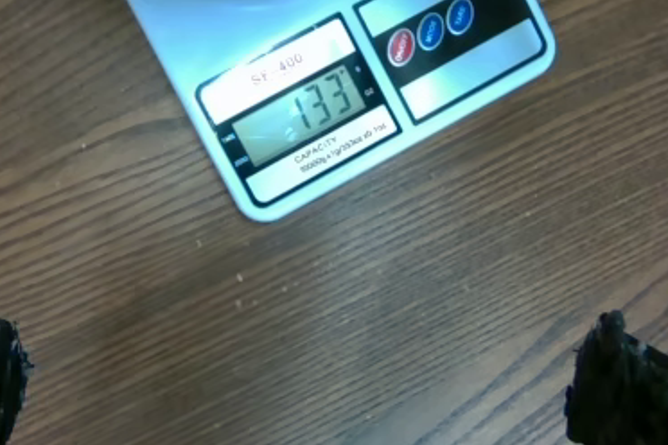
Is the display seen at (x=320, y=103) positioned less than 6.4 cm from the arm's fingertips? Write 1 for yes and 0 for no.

0

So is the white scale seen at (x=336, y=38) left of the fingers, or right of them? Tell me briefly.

Right, I think.

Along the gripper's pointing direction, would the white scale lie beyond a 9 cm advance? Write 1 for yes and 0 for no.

1

